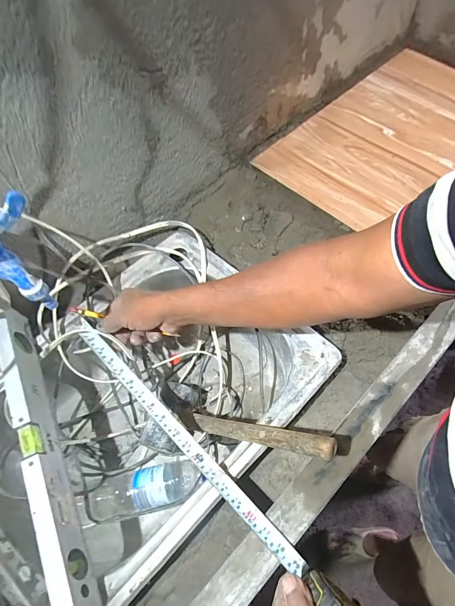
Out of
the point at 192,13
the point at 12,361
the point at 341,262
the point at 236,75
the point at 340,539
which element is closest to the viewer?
the point at 341,262

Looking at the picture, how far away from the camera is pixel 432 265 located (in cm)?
25.5

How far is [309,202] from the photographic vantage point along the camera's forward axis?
68.7 centimetres

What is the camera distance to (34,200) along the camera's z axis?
54.4 cm

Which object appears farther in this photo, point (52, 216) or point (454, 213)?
point (52, 216)

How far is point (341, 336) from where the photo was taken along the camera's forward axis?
0.516m

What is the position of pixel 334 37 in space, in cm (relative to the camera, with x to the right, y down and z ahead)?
(24.9, -53.6, 78.8)

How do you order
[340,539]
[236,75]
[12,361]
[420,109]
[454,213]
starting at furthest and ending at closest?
1. [340,539]
2. [420,109]
3. [236,75]
4. [12,361]
5. [454,213]

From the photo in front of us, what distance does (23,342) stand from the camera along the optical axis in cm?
54.8

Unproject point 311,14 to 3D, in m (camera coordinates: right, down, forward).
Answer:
(0.174, -0.503, 0.698)

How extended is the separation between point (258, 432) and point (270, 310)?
16.4 cm

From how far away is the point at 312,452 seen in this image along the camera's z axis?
33.3cm

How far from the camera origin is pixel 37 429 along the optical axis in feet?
1.453

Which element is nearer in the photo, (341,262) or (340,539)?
(341,262)

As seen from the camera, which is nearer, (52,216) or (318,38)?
(52,216)

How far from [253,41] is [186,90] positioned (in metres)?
0.166

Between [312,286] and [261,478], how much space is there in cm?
28.7

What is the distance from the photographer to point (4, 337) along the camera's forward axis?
1.709 feet

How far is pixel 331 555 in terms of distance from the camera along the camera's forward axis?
95.6cm

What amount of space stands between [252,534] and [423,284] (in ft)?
1.159

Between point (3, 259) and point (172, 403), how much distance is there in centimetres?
28.8

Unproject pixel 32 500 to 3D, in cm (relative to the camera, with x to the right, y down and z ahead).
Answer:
(-22.9, 24.6, 37.8)

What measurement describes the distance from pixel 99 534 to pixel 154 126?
67.4 centimetres
